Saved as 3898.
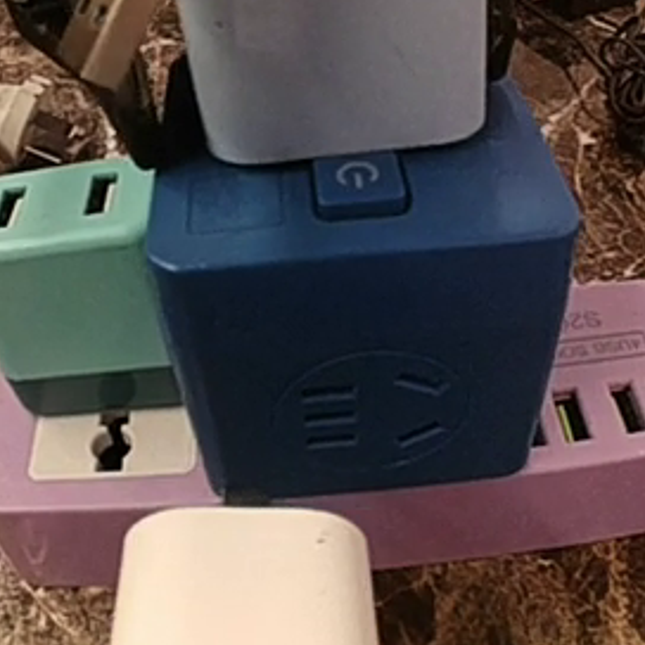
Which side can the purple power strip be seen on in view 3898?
Right.
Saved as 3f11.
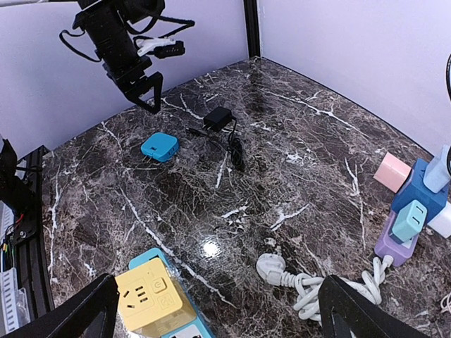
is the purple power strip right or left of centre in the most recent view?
Right.
